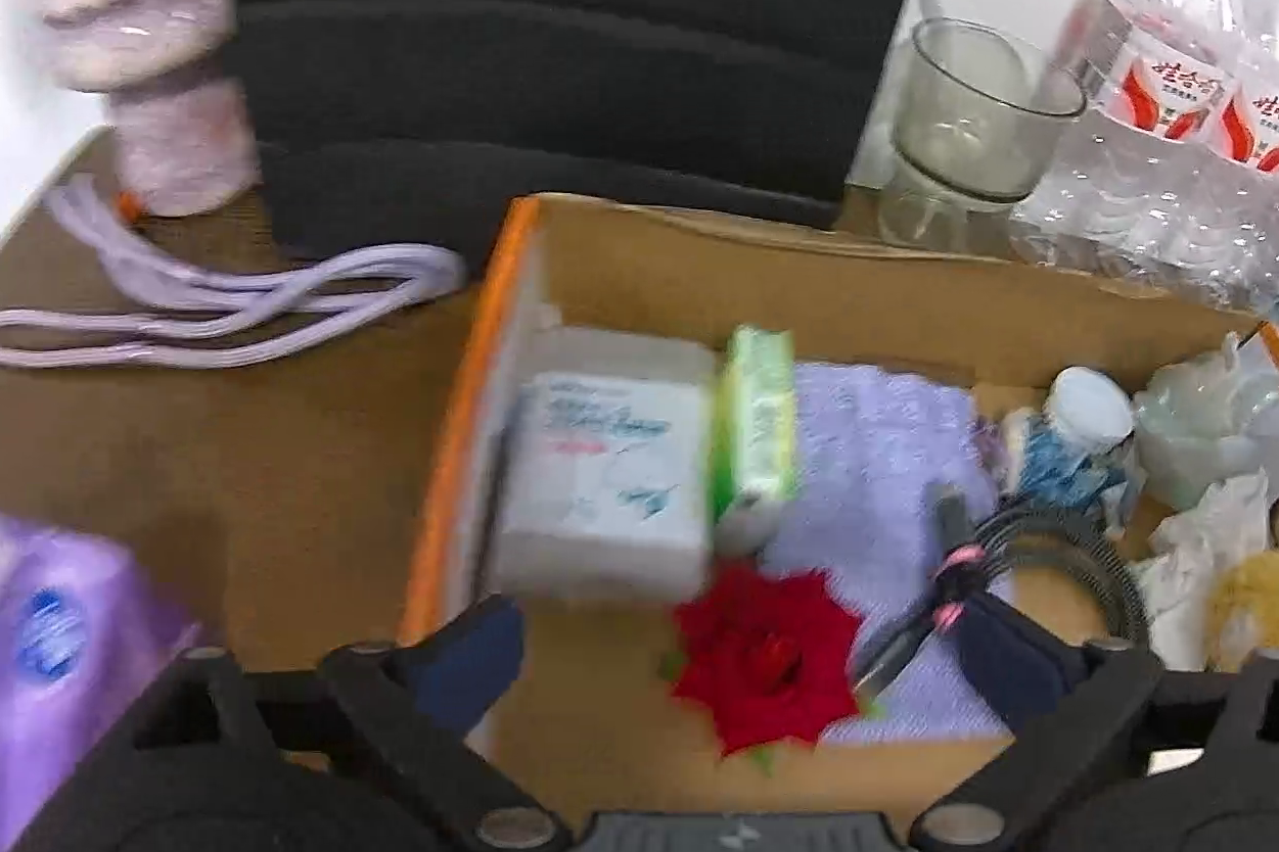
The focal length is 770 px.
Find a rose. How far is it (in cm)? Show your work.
Location: (766, 648)
Endpoints: (685, 659), (847, 661)
Span in pixels = √((847 - 685)² + (661 - 659)²) = 162 px
Actual span ≈ 4.7 cm
Depth = focal length · actual span / span in pixels = 770 · 4.7 / 162 = 22.3 cm
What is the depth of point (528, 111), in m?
0.260
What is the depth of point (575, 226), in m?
0.256
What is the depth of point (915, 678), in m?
0.241
